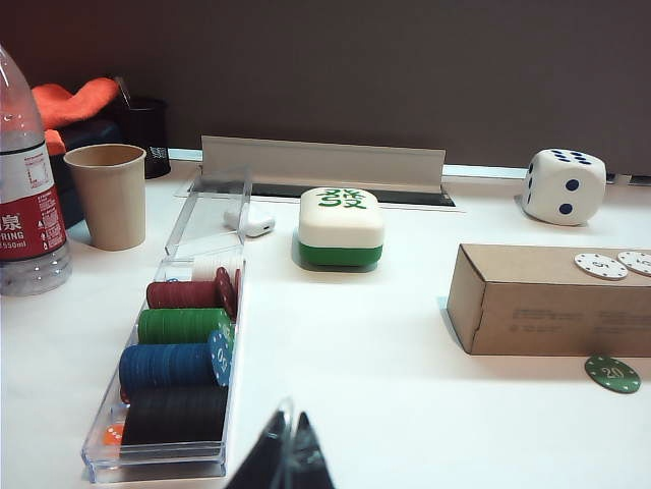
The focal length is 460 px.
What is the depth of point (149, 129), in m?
0.647
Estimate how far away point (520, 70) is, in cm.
67.7
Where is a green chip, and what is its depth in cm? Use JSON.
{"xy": [613, 373], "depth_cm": 35.6}
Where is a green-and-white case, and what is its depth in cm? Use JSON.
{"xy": [340, 227], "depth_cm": 44.4}
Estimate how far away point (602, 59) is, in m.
0.671
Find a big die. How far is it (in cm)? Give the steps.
Location: (564, 185)
Edge pixels: (555, 224), (573, 151)
Apparent span = sqrt((573 - 555)**2 + (224 - 151)**2) = 75 px
Physical span ~ 10.1 cm
Depth = focal length * physical span / apparent span = 460 * 10.1 / 75 = 61.9 cm
